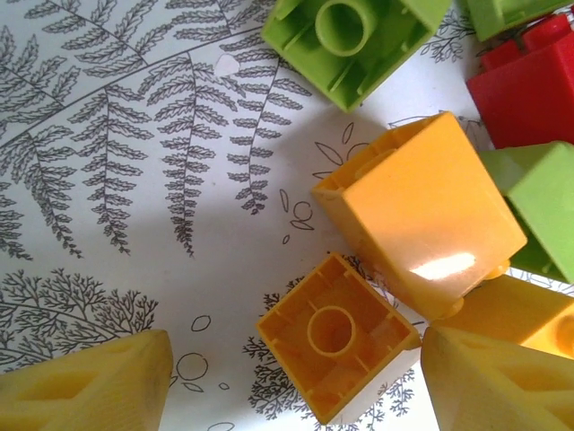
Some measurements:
**Question:** Sideways, where's the orange-yellow lego at (x=417, y=206) compared to the fingertips? Reply in plain English.
**Answer:** Estimate: 27 mm to the right.

**Question:** Shift needed to aim at the green brick at (x=533, y=175), excluding any forward motion? Reply in plain English.
**Answer:** Slide 57 mm to the right and 44 mm up.

**Question:** My fingers vs the red block: how far apart, left to right? Reply in plain English.
**Answer:** Approximately 62 mm to the right.

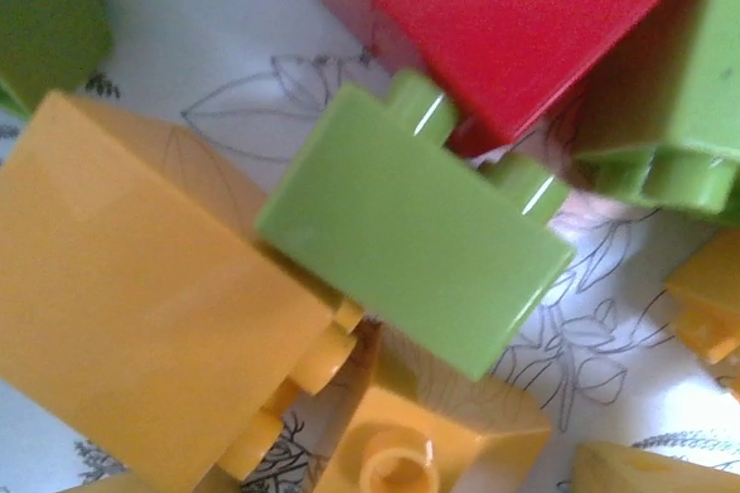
**Question:** Sideways, where's the red block at (x=506, y=46) compared to the fingertips? Reply in plain English.
**Answer:** Estimate: 9 mm to the right.

**Question:** Shift needed to aim at the large orange-yellow block at (x=436, y=448), excluding any forward motion? Reply in plain English.
**Answer:** Slide 3 mm to the right and 23 mm up.

**Question:** My fingers vs the green brick at (x=441, y=246): how far apart, left to right? Reply in plain English.
**Answer:** Approximately 3 mm to the right.

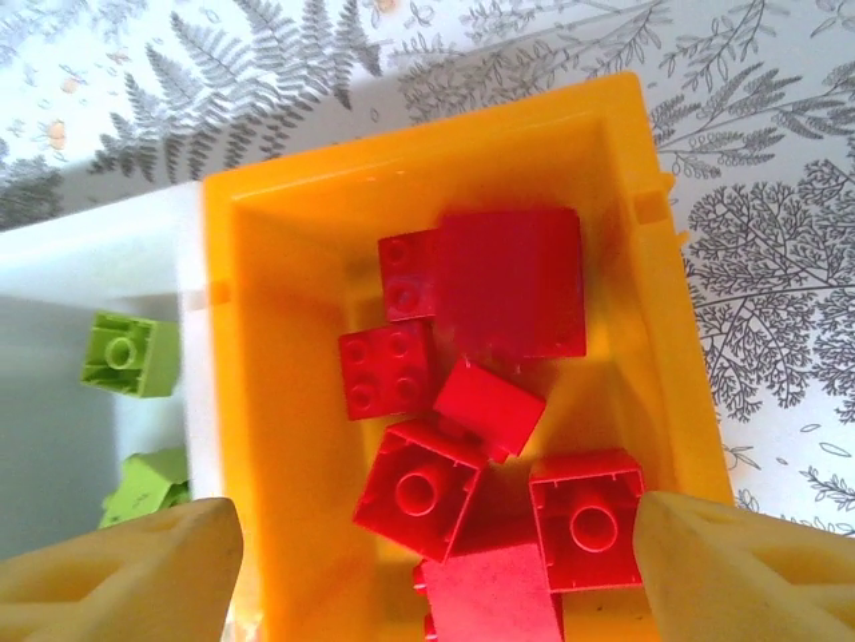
**Question:** Sideways, where's the orange bin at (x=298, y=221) compared to the fingertips? Reply in plain English.
**Answer:** Estimate: 41 mm to the left.

**Question:** My fingers vs the green brick at (x=131, y=355): how far apart, left to right? Reply in plain English.
**Answer:** Approximately 126 mm to the left.

